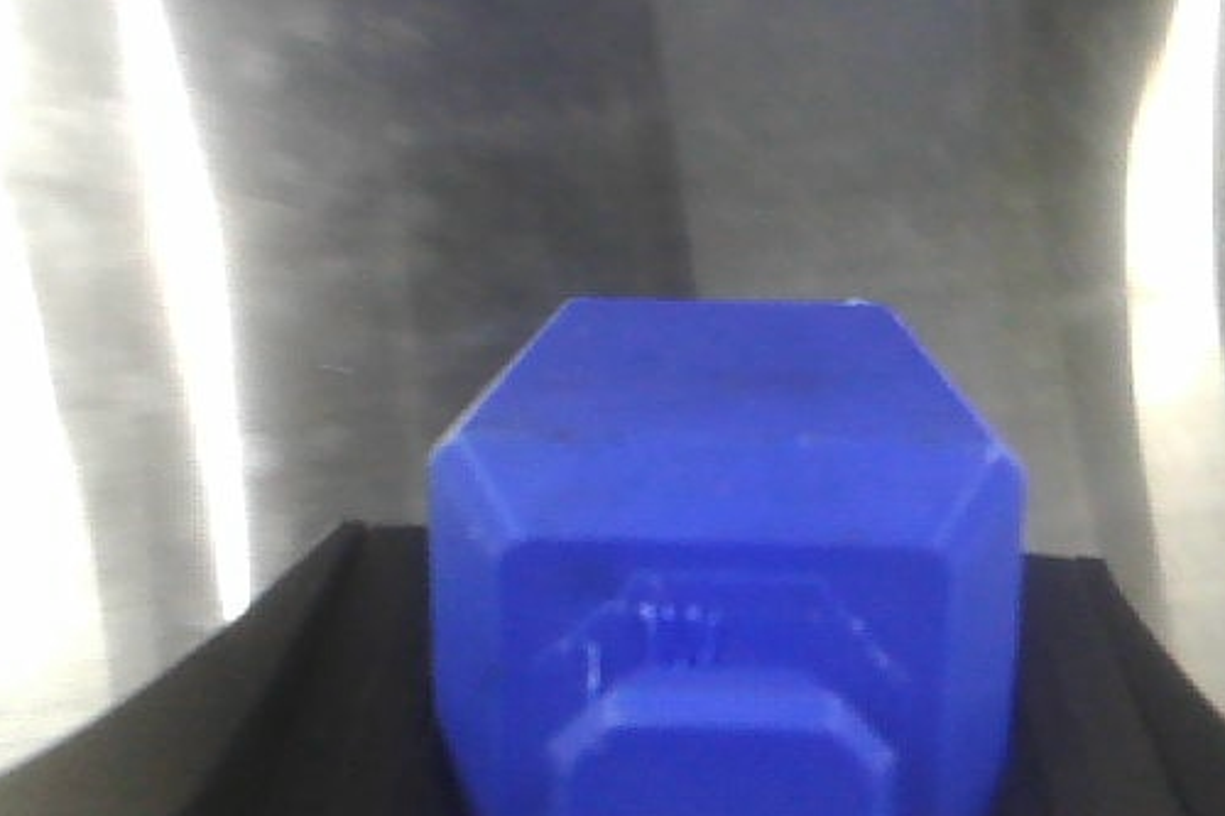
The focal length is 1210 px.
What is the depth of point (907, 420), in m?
0.098
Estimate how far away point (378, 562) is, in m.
0.108
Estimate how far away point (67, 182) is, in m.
0.268
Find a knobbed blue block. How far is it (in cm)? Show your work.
Pixel: (728, 520)
Edges: (433, 646), (1014, 657)
Size in the image = sqrt((1014 - 433)^2 + (657 - 646)^2) = 581 px
Actual size ≈ 4.2 cm
Depth = focal length * actual size / size in the image = 1210 * 4.2 / 581 = 8.7 cm
